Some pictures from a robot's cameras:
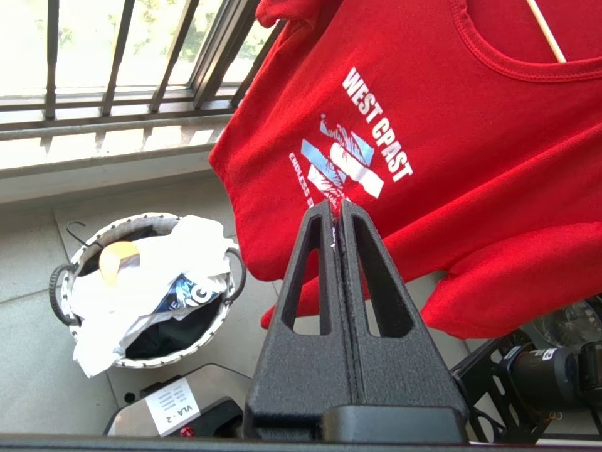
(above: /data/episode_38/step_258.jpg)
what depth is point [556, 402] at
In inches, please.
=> It's about 22.6 inches away.
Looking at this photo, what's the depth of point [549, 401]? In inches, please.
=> It's roughly 22.9 inches from the lens.
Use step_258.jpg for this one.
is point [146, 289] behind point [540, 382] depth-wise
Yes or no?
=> Yes
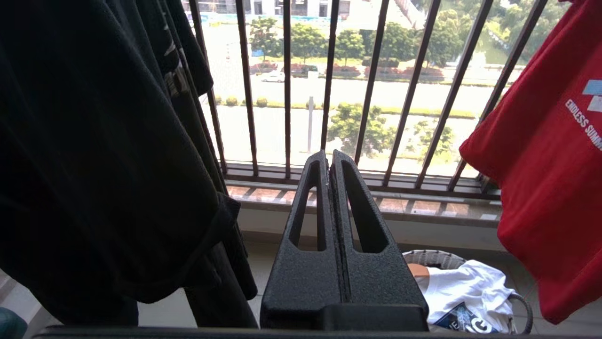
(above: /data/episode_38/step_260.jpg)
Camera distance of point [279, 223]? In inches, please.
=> About 50.0 inches from the camera.
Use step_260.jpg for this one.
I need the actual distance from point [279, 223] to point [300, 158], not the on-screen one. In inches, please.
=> That's roughly 11.4 inches.
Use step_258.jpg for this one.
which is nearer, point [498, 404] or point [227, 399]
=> That's point [498, 404].
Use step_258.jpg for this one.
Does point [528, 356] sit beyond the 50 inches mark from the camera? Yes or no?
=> No
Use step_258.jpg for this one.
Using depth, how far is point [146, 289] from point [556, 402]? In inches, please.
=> About 33.5 inches apart.
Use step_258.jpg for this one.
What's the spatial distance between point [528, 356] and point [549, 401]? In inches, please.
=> Looks like 2.6 inches.
